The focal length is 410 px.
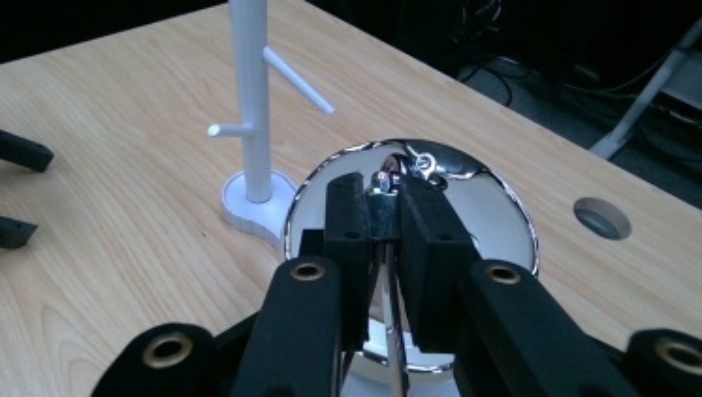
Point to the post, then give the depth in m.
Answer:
(251, 83), 0.244 m

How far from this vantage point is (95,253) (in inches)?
11.38

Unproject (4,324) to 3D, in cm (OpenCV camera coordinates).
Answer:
(-21.4, 7.8, 24.9)

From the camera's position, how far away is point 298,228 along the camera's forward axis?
218 millimetres

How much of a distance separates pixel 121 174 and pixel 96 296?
117 millimetres

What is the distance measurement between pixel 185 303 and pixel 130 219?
0.299 ft

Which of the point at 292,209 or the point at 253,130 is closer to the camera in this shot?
the point at 292,209

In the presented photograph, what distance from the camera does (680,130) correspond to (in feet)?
5.377

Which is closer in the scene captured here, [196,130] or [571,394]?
[571,394]

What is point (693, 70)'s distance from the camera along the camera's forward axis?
4.162ft

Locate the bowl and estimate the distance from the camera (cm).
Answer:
[501,224], 21.7 cm

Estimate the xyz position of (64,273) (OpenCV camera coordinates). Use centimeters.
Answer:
(-19.6, 5.2, 27.6)

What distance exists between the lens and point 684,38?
4.027ft

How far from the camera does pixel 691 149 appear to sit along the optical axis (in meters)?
1.563

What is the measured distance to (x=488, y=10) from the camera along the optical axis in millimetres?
1677

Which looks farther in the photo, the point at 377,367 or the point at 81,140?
the point at 81,140

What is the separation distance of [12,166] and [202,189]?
0.527 feet

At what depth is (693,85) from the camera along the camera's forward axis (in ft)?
4.230

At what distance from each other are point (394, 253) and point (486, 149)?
34.6 cm
